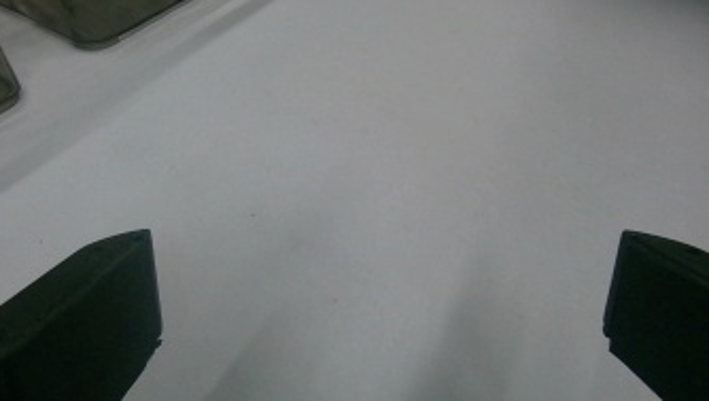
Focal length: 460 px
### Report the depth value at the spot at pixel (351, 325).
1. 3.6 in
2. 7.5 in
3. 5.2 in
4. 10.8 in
3

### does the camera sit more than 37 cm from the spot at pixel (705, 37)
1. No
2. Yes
1

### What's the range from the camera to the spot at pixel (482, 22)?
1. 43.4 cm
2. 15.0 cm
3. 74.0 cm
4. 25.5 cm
4

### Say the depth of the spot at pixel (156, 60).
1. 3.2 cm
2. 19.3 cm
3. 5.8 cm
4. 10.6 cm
2

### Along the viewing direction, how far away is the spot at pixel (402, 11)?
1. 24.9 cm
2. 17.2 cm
1

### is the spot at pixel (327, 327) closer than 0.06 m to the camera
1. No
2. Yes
1

